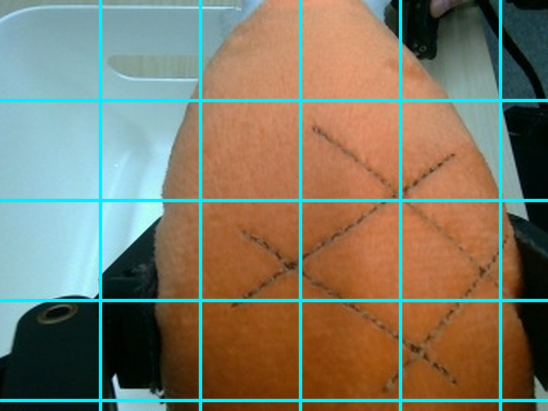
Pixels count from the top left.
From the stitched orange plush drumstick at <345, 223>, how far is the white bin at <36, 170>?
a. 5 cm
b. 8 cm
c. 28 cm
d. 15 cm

c

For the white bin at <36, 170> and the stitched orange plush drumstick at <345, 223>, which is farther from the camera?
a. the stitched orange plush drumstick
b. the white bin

b

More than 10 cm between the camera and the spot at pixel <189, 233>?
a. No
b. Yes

a

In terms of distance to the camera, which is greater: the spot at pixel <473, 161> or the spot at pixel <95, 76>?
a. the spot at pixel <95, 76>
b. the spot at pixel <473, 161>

a

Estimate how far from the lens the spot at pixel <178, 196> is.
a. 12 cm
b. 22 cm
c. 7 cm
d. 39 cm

c

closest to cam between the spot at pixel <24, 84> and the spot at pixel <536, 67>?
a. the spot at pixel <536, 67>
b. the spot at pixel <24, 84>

b

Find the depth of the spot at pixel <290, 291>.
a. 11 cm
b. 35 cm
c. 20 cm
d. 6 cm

d

